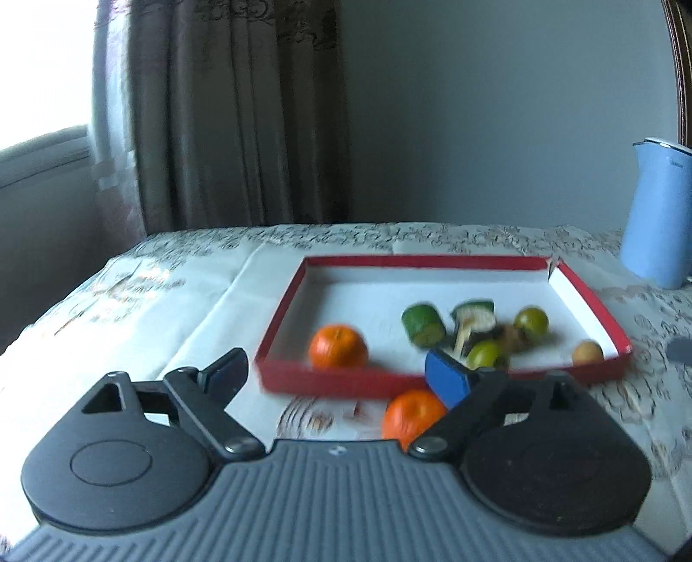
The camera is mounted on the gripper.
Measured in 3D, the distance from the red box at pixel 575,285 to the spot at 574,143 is 0.88 m.
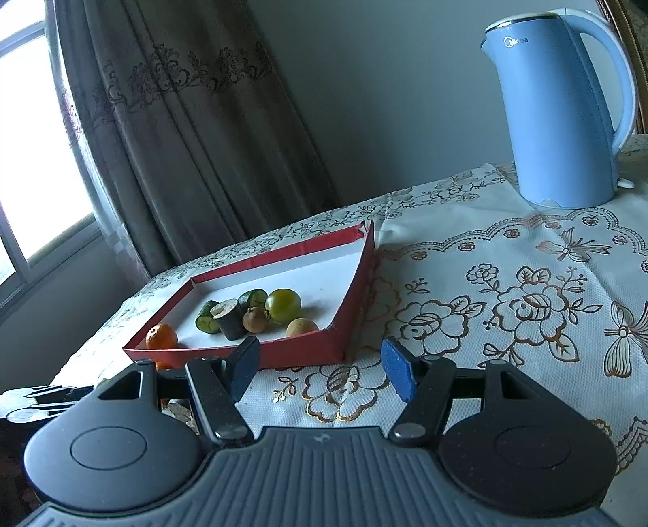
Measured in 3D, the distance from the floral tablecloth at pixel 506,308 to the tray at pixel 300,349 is 0.16 m.
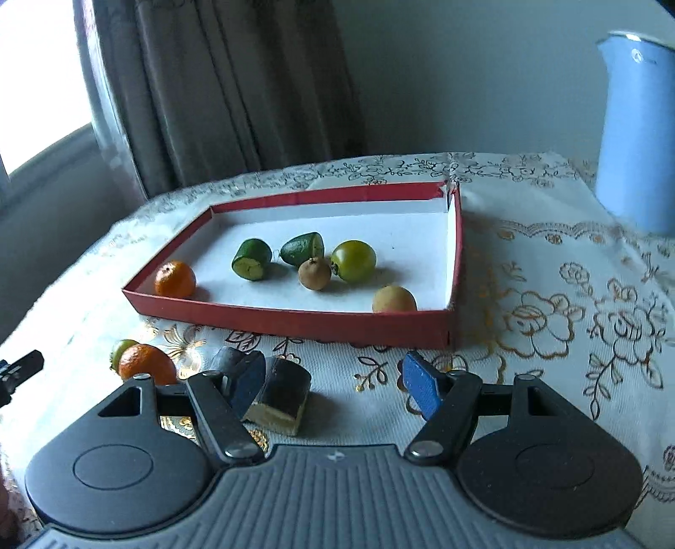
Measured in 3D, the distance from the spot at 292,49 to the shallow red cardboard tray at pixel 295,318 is 1.09 m.
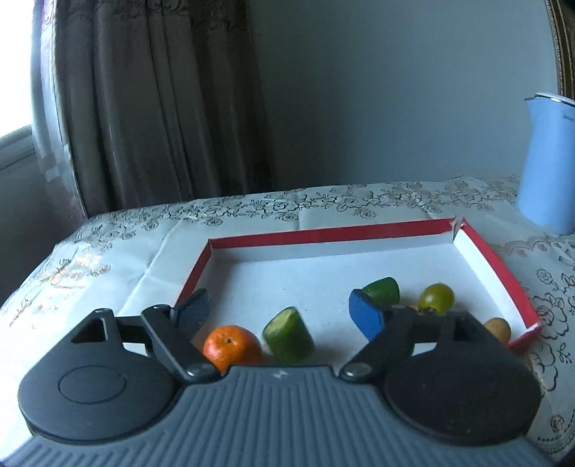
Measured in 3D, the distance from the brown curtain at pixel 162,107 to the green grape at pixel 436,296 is 0.79 m.
